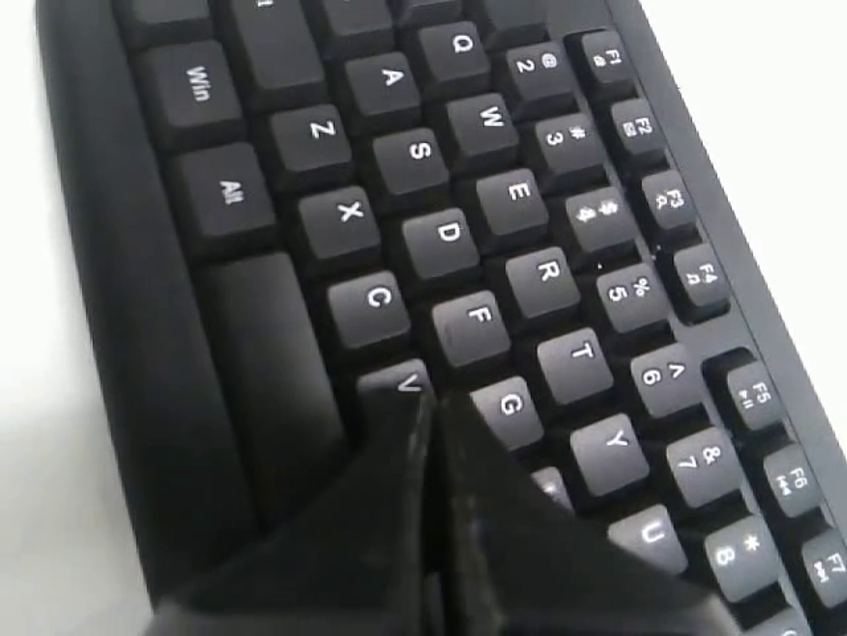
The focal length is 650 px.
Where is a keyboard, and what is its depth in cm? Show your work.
Pixel: (336, 202)
Edge pixels: (89, 317), (778, 317)
Size in the image = 778 - 89 = 689 px
Physical size ≈ 15.1 cm
Depth = focal length · physical size / size in the image = 650 · 15.1 / 689 = 14.2 cm
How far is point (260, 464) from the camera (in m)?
0.12
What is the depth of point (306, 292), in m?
0.13
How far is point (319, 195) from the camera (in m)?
0.13
